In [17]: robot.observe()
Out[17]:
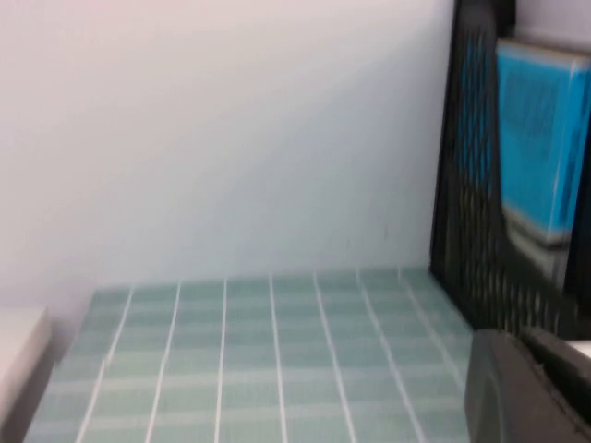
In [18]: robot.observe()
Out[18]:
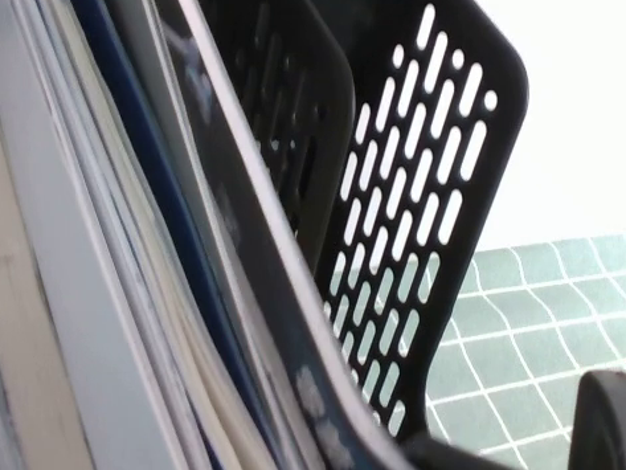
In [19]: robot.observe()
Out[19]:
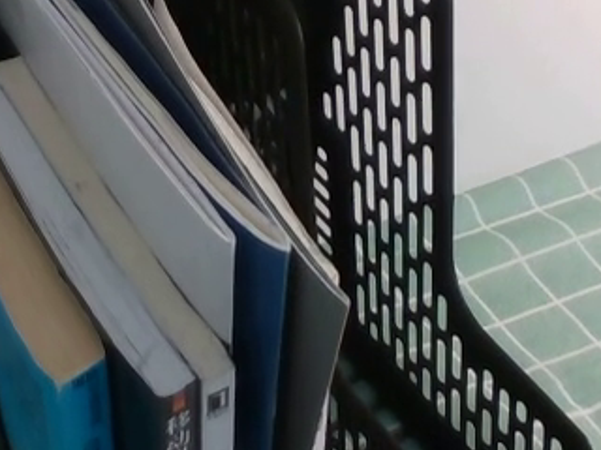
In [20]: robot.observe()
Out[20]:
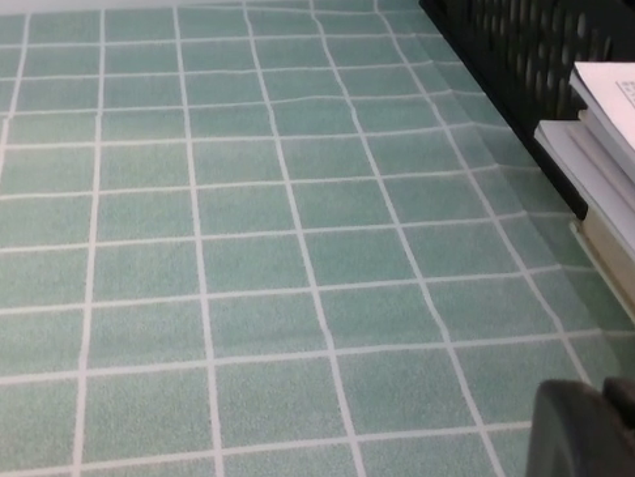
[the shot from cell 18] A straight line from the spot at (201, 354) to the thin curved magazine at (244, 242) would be 2.3cm long.
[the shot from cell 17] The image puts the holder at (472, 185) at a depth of 51.4cm.
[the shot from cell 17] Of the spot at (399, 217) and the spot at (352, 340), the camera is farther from the spot at (399, 217).
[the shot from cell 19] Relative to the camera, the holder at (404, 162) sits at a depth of 59.0cm.
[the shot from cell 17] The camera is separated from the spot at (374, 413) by 43.4cm.
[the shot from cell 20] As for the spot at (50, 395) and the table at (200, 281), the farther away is the table at (200, 281).
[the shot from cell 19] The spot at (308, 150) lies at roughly 52.1cm from the camera.
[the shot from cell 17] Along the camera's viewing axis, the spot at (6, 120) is 52.8cm out.
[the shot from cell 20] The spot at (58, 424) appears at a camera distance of 29.4cm.
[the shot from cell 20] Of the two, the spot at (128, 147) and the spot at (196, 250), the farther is the spot at (128, 147).
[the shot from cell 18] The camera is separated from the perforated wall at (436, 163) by 35.8cm.
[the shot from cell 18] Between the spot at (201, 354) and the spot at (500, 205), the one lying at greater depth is the spot at (500, 205).
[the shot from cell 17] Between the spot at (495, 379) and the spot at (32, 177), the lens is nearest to the spot at (495, 379).
